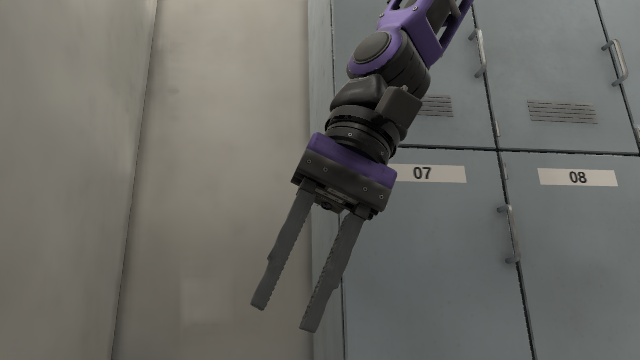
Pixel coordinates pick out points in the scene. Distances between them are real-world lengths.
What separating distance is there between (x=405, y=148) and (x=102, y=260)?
0.809 m

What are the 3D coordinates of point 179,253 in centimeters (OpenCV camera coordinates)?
(-42.5, 22.2, 122.4)

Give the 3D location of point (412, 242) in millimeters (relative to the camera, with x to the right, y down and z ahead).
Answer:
(191, 129, 838)

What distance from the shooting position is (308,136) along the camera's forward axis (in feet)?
4.619

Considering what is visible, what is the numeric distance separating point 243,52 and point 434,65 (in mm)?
766

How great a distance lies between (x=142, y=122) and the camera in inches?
52.71

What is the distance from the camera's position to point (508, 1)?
109.2 centimetres

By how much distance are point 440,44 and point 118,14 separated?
39.93 inches

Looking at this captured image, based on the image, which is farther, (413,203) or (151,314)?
(151,314)

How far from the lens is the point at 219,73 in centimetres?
143.7

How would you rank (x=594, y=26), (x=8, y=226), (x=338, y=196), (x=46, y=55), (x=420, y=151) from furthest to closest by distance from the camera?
(x=594, y=26) → (x=420, y=151) → (x=46, y=55) → (x=8, y=226) → (x=338, y=196)

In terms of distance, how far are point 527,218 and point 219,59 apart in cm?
112.0

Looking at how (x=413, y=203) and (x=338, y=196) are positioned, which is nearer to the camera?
(x=338, y=196)

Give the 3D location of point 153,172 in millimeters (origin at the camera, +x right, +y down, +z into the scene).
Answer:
(-531, -24, 1291)

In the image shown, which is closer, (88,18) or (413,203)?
(413,203)

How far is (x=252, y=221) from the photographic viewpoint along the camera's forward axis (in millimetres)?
1286

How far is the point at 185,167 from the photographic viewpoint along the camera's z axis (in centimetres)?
131.1

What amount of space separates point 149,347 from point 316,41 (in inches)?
40.57

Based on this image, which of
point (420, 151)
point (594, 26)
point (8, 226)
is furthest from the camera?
point (594, 26)

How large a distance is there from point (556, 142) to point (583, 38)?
0.345 meters

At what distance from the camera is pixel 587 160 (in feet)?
3.163

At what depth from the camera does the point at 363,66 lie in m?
0.378

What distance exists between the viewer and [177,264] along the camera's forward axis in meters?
1.213
